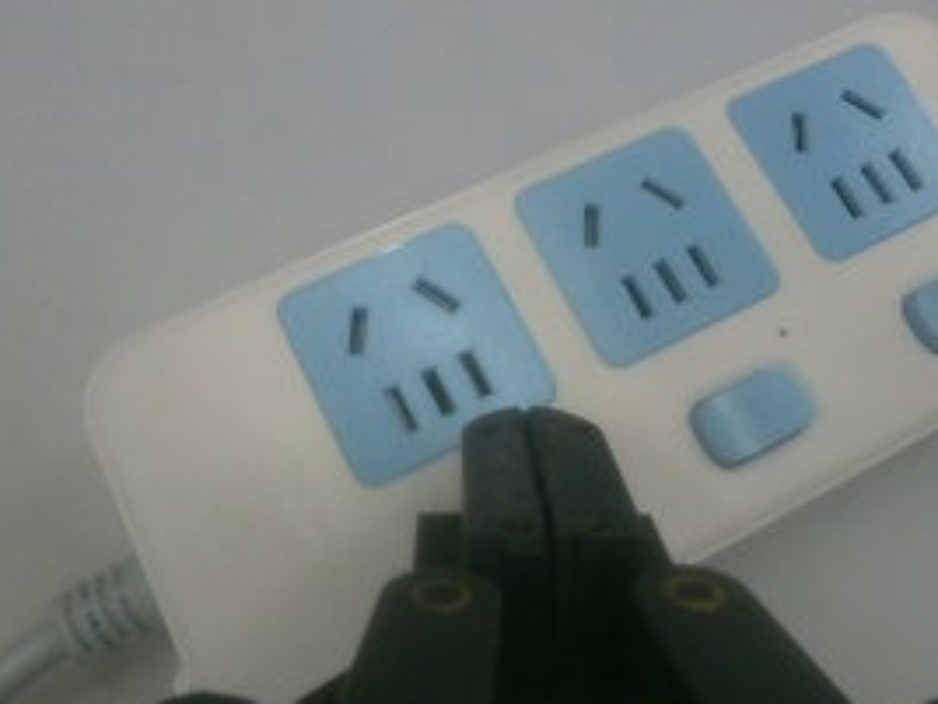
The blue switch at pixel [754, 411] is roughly 0.4 in across.
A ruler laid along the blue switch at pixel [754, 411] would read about 0.7 in.
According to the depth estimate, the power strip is 4.9 in from the camera.
